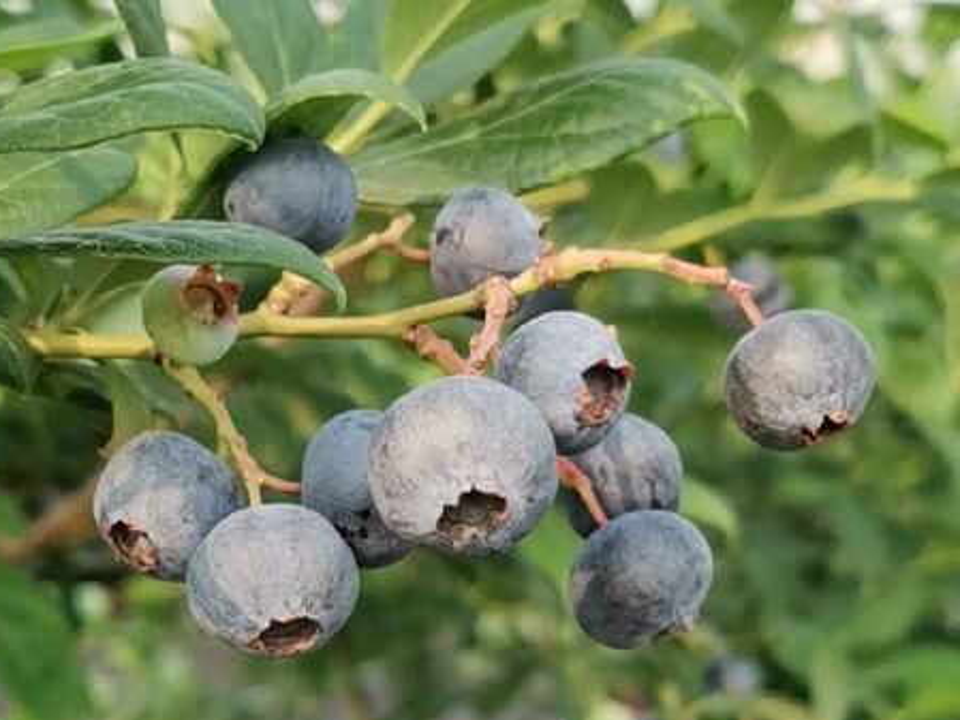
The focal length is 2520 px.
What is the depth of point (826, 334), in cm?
24.6
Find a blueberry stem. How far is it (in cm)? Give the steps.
Position in the image: (229, 434)
Opposite edges: (176, 364), (270, 490)
Size in pixels = sqrt((270 - 176)^2 + (490 - 364)^2) = 157 px
Real size ≈ 1.5 cm
Depth = focal length * real size / size in pixels = 2520 * 1.5 / 157 = 24.1 cm
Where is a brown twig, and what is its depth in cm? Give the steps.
Position in the image: (345, 261)
Opposite edges: (264, 304), (413, 223)
Size in pixels = sqrt((413 - 264)^2 + (304 - 223)^2) = 170 px
Real size ≈ 1.7 cm
Depth = focal length * real size / size in pixels = 2520 * 1.7 / 170 = 25.2 cm
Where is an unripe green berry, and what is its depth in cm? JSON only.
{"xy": [191, 312], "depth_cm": 23.4}
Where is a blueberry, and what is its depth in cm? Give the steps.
Position in the image: (462, 466)
Opposite edges: (368, 462), (554, 471)
Size in pixels = sqrt((554 - 368)^2 + (471 - 462)^2) = 186 px
Real size ≈ 1.6 cm
Depth = focal length * real size / size in pixels = 2520 * 1.6 / 186 = 21.7 cm
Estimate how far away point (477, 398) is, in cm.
21.8
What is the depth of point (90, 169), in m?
0.25
